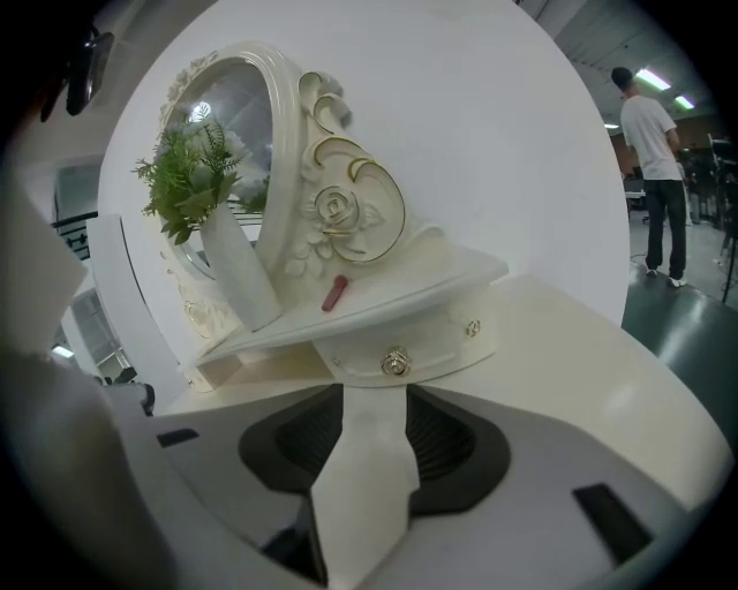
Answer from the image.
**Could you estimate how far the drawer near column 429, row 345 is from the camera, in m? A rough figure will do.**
Maybe 0.13 metres.

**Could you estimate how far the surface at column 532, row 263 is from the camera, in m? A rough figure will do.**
Maybe 0.21 metres.

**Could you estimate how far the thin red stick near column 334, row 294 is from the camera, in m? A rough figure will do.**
Maybe 0.19 metres.

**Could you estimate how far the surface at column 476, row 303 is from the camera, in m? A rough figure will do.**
Maybe 0.12 metres.

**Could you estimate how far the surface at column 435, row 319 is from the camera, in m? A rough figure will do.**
Maybe 0.12 metres.

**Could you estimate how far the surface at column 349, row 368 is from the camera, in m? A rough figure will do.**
Maybe 0.16 metres.

